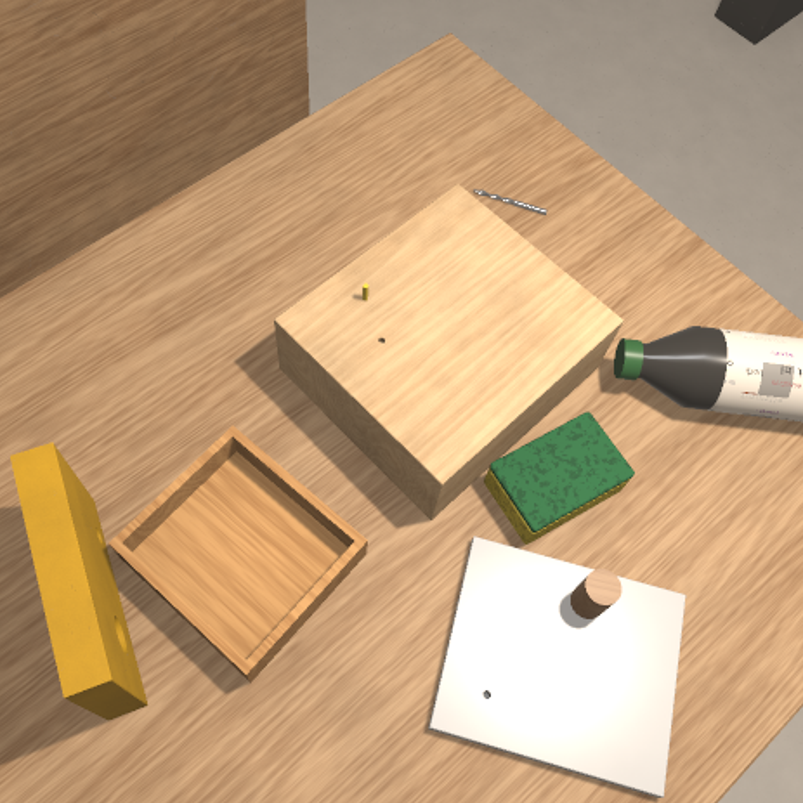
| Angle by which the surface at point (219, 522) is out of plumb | 90° |
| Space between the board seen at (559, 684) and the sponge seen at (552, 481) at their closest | 0.7 centimeters |
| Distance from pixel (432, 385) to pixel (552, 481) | 10.6 centimeters |
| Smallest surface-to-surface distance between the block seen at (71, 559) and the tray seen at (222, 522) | 0.6 centimeters |
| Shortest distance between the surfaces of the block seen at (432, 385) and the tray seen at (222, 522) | 5.0 centimeters |
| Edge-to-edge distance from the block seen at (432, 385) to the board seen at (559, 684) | 2.9 centimeters |
